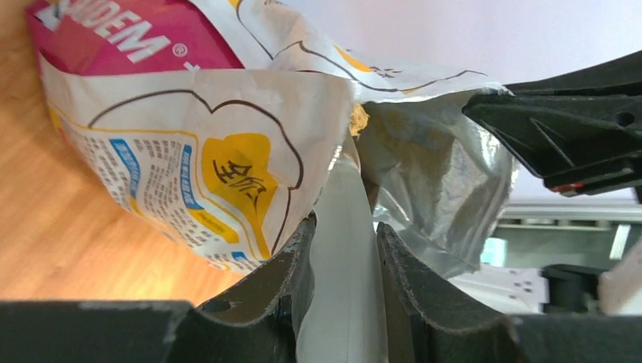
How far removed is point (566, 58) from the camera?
1.790 ft

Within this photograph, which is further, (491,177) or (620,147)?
(491,177)

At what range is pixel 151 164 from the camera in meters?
0.217

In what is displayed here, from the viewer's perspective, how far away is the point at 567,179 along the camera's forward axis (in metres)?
0.228

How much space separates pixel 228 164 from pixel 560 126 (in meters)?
0.180

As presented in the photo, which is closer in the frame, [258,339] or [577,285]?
[258,339]

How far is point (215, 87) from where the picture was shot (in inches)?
7.15

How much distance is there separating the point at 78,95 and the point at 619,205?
826 mm

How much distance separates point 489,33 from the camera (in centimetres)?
55.9

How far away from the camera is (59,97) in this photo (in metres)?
0.241

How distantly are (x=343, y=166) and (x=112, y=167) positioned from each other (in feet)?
0.479

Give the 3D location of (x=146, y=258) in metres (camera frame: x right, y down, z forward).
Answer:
(-0.156, 0.069, 0.360)

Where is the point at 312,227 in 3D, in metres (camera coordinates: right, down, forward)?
(-0.003, 0.016, 0.133)

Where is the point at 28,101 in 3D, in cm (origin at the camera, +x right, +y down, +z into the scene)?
(-19.9, -5.5, 27.9)

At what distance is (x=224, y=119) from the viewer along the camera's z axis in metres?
0.178

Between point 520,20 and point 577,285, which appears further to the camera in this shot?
point 520,20

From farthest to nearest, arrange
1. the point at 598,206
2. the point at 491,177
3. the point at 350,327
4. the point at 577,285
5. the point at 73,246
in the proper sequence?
the point at 598,206 → the point at 577,285 → the point at 73,246 → the point at 491,177 → the point at 350,327

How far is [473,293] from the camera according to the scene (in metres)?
0.499

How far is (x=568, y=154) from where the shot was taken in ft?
0.719

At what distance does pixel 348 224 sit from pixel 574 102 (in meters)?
0.153

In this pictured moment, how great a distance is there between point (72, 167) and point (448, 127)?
0.918 feet

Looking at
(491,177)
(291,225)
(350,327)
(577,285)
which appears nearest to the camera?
(350,327)

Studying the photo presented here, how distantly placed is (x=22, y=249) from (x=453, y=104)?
302 millimetres
